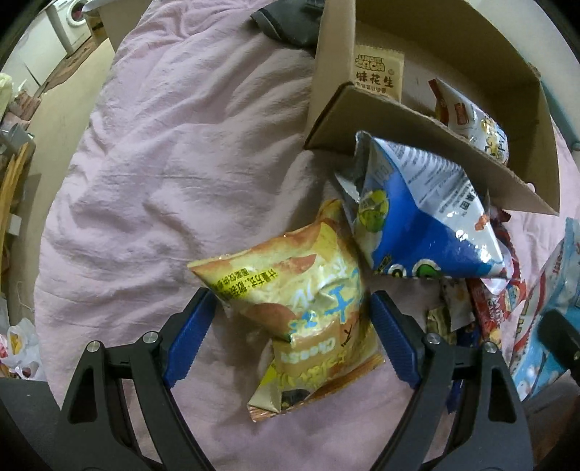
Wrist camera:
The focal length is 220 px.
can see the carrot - NO
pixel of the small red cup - Small red cup not found
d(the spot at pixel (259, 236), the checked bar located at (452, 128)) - No checked bar in this image
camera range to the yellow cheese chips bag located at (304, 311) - 82 millimeters
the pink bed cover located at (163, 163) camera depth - 125 millimeters
